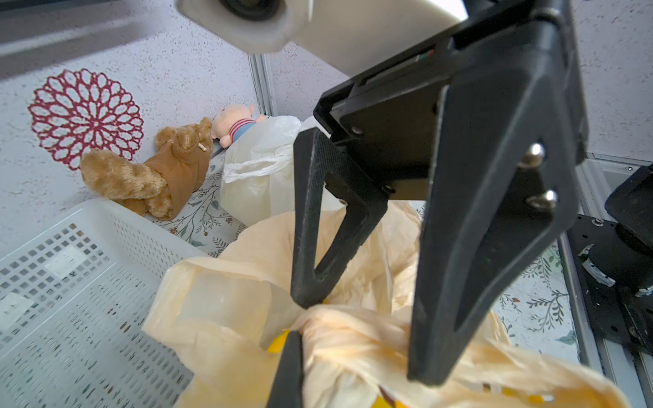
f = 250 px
- Could you work out the distance between the surface at column 59, row 175 and the surface at column 431, row 199?
[A] 0.267 meters
[B] 0.575 meters
[C] 0.125 meters
[D] 1.234 meters
- B
- how much behind the surface at column 355, row 31 is the surface at column 37, row 66
[A] 0.082 meters
[B] 0.047 meters
[C] 0.247 meters
[D] 0.142 meters
- C
- I need the depth offset of the surface at column 59, row 175 relative to the surface at column 431, row 199, please.
[A] 0.214 meters
[B] 0.316 meters
- B
- What is the true 3D distance from the surface at column 428, row 220 to the surface at column 342, row 27?
[A] 0.029 meters
[B] 0.044 meters
[C] 0.018 meters
[D] 0.069 meters
- D
- need distance the surface at column 37, row 66 to the surface at column 375, row 114
[A] 0.533 meters
[B] 0.300 meters
- A
